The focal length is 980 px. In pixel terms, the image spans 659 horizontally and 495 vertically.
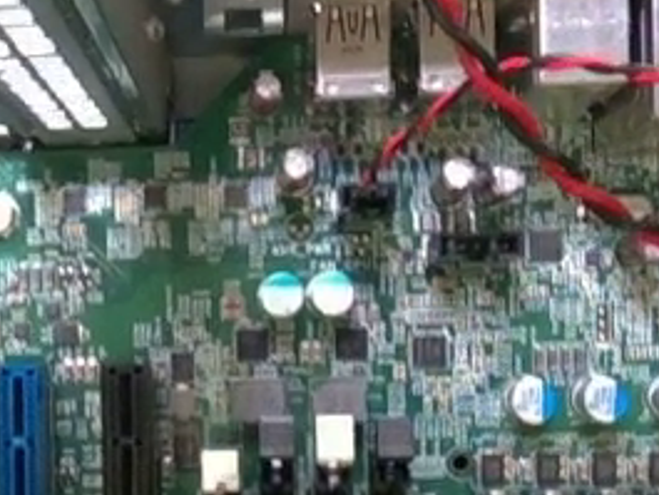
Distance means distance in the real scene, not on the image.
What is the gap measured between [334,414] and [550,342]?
0.044 metres

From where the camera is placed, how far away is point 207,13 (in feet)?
0.555

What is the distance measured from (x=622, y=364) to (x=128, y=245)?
0.097m

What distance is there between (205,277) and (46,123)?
0.042 meters

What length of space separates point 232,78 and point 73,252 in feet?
0.151

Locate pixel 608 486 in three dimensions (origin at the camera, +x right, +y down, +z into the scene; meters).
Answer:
(0.052, 0.045, 0.191)

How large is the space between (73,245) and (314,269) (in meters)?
0.048

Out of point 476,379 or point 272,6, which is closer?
point 272,6

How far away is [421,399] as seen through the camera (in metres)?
0.191

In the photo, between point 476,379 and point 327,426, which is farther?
point 476,379

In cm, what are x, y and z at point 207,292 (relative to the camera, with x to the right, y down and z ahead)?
(-2.4, 0.9, 19.1)

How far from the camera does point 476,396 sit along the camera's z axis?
0.192m

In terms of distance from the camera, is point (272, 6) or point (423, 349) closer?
point (272, 6)

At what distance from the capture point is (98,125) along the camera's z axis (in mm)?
179

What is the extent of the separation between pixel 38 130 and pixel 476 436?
3.97 inches

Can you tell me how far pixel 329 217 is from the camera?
0.636 ft

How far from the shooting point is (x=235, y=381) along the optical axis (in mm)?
185

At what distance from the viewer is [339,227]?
19.3 centimetres

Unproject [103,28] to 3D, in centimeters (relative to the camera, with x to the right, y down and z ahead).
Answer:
(-3.0, -2.9, 13.2)

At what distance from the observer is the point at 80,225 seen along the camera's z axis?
19.1 cm

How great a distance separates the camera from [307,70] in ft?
0.639
